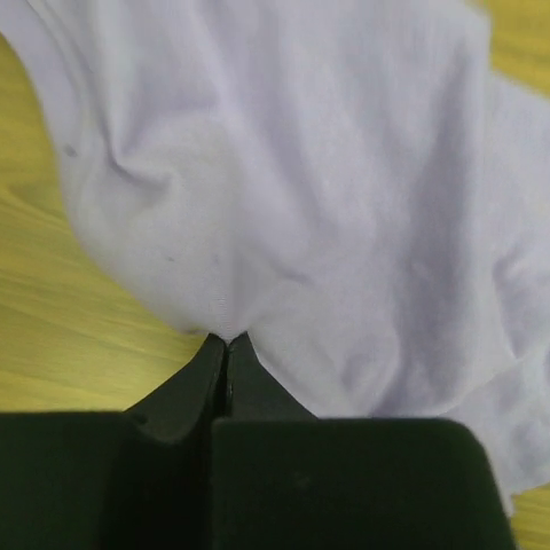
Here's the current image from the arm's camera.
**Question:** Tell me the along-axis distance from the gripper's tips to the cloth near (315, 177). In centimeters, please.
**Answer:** 8.4 cm

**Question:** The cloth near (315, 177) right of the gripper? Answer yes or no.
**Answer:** yes

